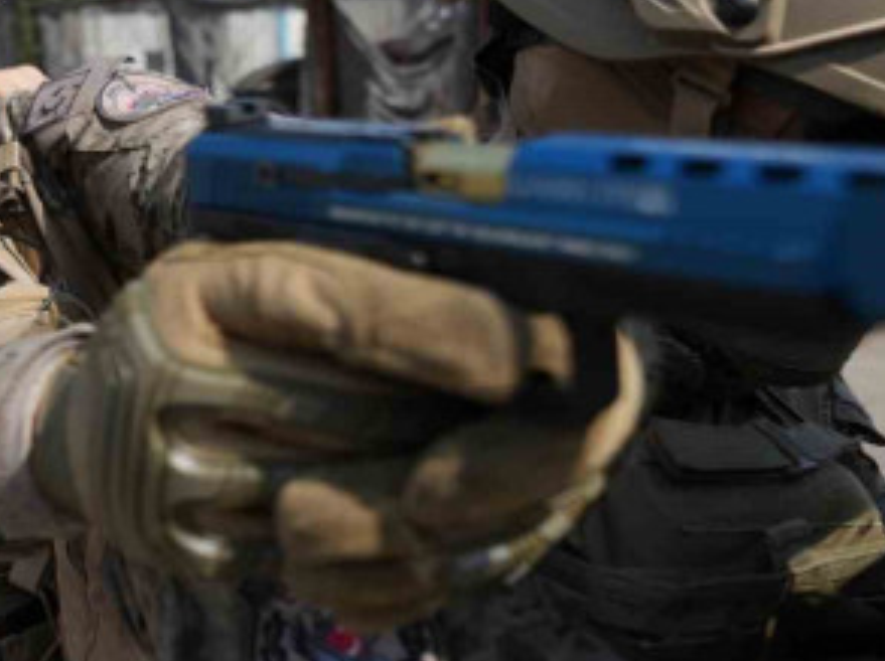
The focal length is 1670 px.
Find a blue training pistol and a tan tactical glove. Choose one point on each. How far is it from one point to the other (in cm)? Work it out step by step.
Blue training pistol: pixel (669, 224), depth: about 39.3 cm
Tan tactical glove: pixel (324, 430), depth: about 44.2 cm
Offset in the image plane: about 9.7 cm
Depth offset = 44.2 - 39.3 = 4.9 cm
Distance = sqrt(offset in the image plane^2 + depth offset^2) = sqrt(9.7^2 + 4.9^2) = 10.9 cm
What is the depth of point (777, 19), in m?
0.553
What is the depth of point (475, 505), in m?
0.432
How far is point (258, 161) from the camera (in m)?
0.492
